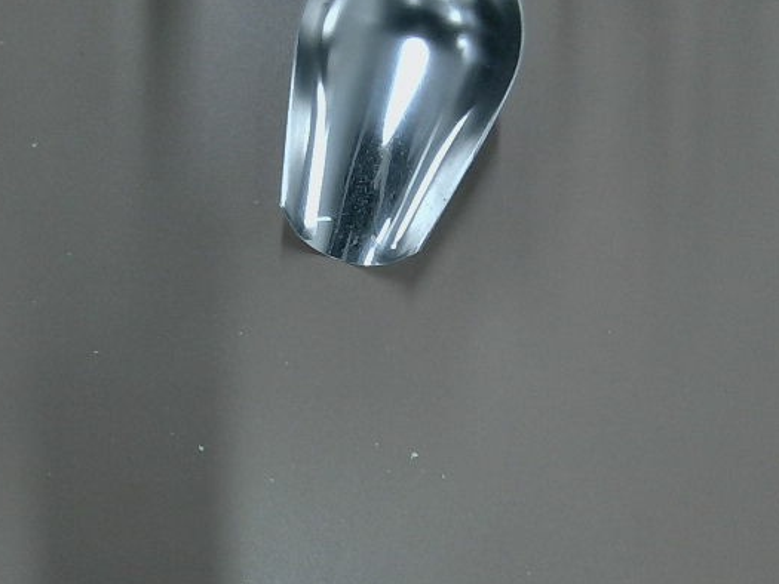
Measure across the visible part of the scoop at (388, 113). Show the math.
Real span ~ 9.1 cm
Edges: (290, 104), (493, 123)
Apparent span = sqrt((493 - 290)**2 + (123 - 104)**2) = 204 px
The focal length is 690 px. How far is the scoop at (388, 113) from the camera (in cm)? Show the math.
Distance = focal length * real span / apparent span = 690 * 9.1 / 204 = 30.8 cm
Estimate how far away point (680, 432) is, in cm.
34.0
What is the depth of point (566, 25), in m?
0.339
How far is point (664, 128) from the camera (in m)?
0.340
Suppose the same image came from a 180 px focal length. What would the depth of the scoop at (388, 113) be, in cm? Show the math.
Distance = focal length * real span / apparent span = 180 * 9.1 / 204 = 8.0 cm
